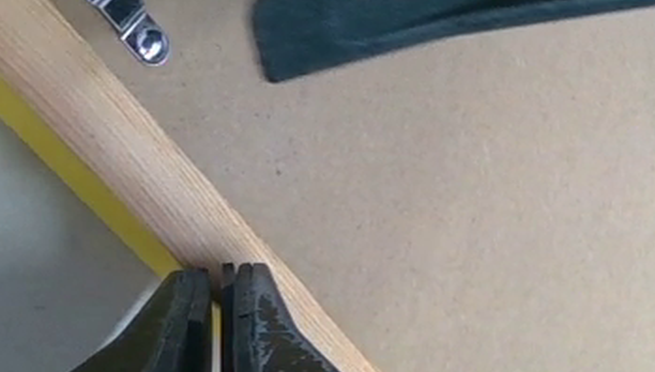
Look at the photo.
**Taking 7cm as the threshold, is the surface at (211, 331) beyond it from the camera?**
yes

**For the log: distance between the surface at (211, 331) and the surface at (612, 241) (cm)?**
16.1cm

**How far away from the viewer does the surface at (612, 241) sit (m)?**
0.253m

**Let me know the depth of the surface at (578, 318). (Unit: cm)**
24.4cm

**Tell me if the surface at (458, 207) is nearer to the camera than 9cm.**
no

